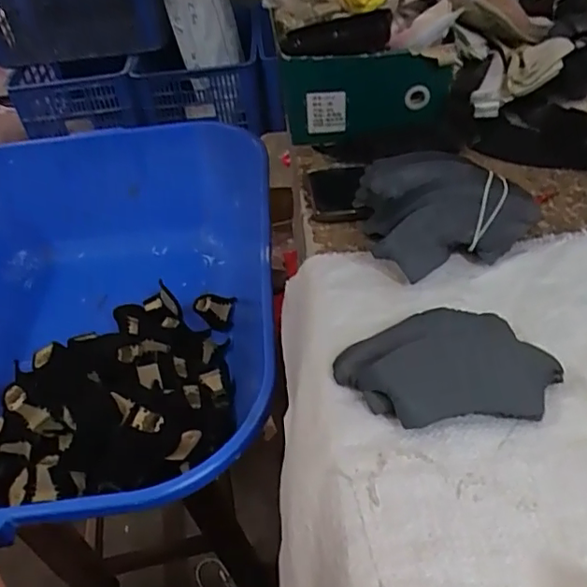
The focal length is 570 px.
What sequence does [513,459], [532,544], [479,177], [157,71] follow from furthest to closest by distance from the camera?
1. [157,71]
2. [479,177]
3. [513,459]
4. [532,544]

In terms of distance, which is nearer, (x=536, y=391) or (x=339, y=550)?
(x=339, y=550)

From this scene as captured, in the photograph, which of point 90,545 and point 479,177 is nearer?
point 479,177

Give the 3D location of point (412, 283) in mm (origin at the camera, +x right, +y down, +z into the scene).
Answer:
(94, -8, 450)

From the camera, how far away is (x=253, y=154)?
793 millimetres

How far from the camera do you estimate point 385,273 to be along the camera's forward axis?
473mm

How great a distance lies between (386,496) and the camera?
32.4cm

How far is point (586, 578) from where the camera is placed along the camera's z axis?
0.29 meters

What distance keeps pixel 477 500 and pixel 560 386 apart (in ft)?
0.33

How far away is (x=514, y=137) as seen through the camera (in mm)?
611

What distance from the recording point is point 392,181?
1.515 feet

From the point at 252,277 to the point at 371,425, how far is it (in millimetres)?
498

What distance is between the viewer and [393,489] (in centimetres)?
32.7

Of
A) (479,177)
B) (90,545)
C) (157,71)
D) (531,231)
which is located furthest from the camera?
(157,71)

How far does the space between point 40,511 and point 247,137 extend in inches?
21.10

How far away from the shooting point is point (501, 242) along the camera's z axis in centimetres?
46.5

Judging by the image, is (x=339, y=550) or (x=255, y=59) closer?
(x=339, y=550)

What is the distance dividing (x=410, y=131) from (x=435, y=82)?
78 millimetres

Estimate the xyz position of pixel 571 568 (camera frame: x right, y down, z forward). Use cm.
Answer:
(14.4, 14.3, 29.5)

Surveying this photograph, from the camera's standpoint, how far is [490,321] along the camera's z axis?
1.329 feet

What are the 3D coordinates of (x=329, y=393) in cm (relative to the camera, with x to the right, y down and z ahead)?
(2.4, 6.8, 38.5)

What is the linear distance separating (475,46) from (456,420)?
0.51 metres

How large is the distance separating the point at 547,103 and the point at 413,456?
1.514 ft
